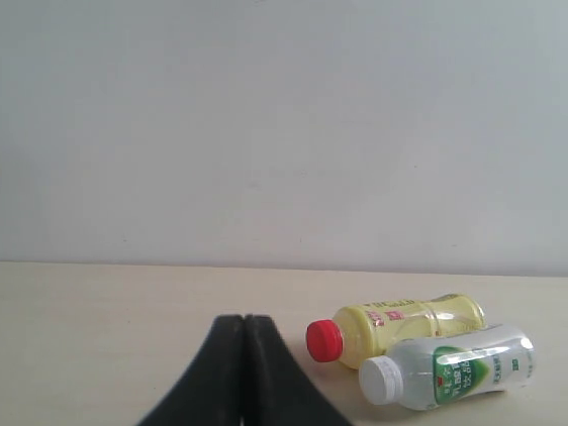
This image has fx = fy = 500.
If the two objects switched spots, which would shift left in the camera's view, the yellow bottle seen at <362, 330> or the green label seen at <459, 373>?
the green label

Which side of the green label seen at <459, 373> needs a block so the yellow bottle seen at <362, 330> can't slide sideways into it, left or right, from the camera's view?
left

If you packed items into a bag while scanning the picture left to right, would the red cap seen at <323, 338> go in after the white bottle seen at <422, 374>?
no

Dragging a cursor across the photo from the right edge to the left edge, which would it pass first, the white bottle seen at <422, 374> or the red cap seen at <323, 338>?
the white bottle

